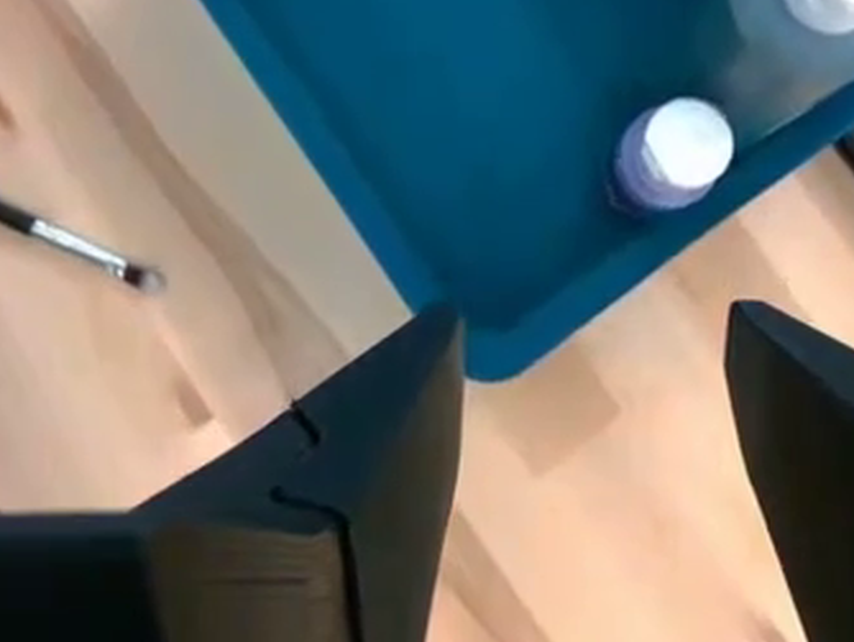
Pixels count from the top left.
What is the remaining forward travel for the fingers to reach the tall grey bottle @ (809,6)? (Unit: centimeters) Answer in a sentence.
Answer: Along the tool axis, the tall grey bottle @ (809,6) sits beyond the tool tip by 11 centimetres.
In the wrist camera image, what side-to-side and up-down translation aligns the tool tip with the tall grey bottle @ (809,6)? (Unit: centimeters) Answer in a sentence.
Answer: The planar move that aligns the end effector with the tall grey bottle @ (809,6) is 6 centimetres to the right and 3 centimetres up.
